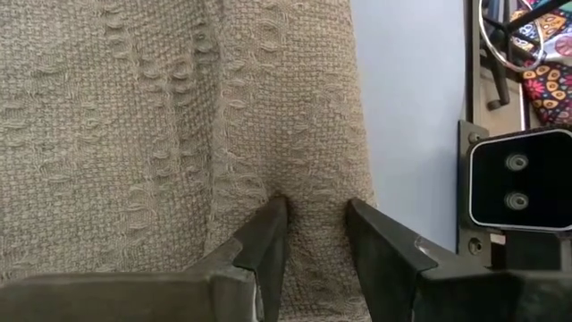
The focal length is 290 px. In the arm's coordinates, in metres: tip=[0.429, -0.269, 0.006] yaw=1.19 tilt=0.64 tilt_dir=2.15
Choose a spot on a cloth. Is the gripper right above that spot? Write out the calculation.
Cloth: pixel (181, 110)
Going straight down, the gripper lands at: (315, 214)
Error right in the picture: about -0.048 m
Error up in the picture: about 0.042 m
Picture right, in the arm's axes = (cos(yaw), sin(yaw)) = (cos(1.19), sin(1.19)) = (0.372, 0.928)
Picture up, in the arm's axes = (-sin(yaw), cos(yaw)) = (-0.928, 0.372)
Move = error right * picture right + error up * picture up = -0.048 * (0.372, 0.928) + 0.042 * (-0.928, 0.372) = (-0.057, -0.029) m
New position = tip + move = (0.429, -0.269) + (-0.057, -0.029) = (0.372, -0.298) m
Length of the move = sqrt((-0.057)^2 + (-0.029)^2) = 0.064 m
Lined up (within 0.02 m)? 0.064 >= 0.02, so no
